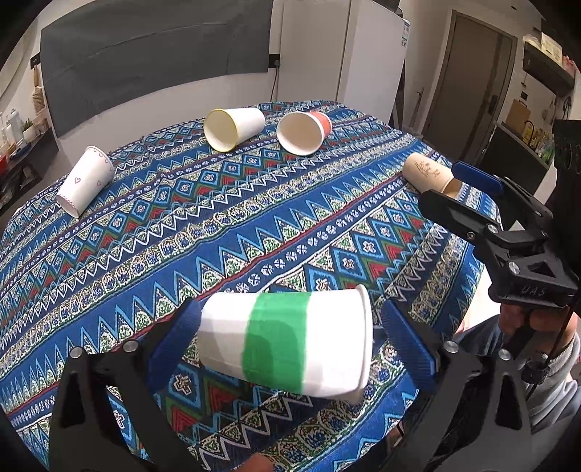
Which object has the greater depth, the surface at [255, 338] or the surface at [361, 161]? The surface at [361, 161].
Determine the distance from the surface at [449, 87] to the surface at [218, 331]. Measure in millimetres. About 3243 mm apart.
distance the surface at [361, 161] and the surface at [255, 338]
Measure in millimetres. Approximately 334 mm.
If you measured straight from the surface at [185, 333] to the surface at [385, 135] with a ruler, what would you get in millimetres? approx 546 mm
Distance from camera: which is greater, the surface at [385, 135] or the surface at [207, 359]? Probably the surface at [385, 135].
What's the distance to the surface at [218, 331] from the camera position in millimetres? It's about 104 mm away.
Judge whether the surface at [449, 87] lies more than 800 mm away from the camera. Write 1 for yes and 0 for no. 1
